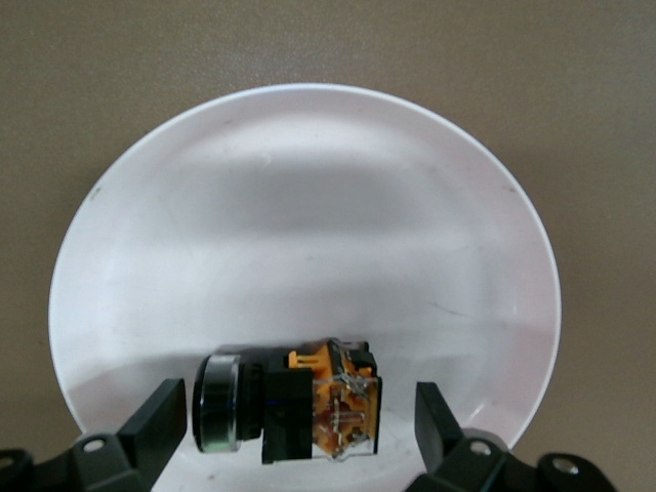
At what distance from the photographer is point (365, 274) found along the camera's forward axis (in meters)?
0.156

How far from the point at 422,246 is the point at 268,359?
0.255ft

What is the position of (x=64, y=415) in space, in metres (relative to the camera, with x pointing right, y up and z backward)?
(-0.113, -0.071, -0.167)

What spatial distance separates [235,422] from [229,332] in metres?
0.035

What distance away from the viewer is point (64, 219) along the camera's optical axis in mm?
146

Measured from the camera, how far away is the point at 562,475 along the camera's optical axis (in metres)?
0.094

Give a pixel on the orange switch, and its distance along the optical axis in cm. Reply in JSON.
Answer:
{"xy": [292, 411], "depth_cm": 14.0}

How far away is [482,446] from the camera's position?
0.105m

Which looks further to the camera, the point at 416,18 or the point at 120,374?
the point at 120,374

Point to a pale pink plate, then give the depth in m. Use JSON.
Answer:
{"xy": [309, 227], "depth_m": 0.149}

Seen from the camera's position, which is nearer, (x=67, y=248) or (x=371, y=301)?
(x=67, y=248)

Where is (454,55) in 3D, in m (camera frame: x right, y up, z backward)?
(0.044, 0.068, -0.139)

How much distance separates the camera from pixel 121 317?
151 millimetres

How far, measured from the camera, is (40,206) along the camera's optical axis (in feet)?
0.472

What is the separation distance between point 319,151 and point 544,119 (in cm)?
8.5

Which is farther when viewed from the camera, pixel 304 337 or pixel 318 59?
pixel 304 337

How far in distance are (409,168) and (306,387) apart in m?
0.087

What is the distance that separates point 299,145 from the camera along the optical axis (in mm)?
139

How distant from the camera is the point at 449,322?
0.163 m
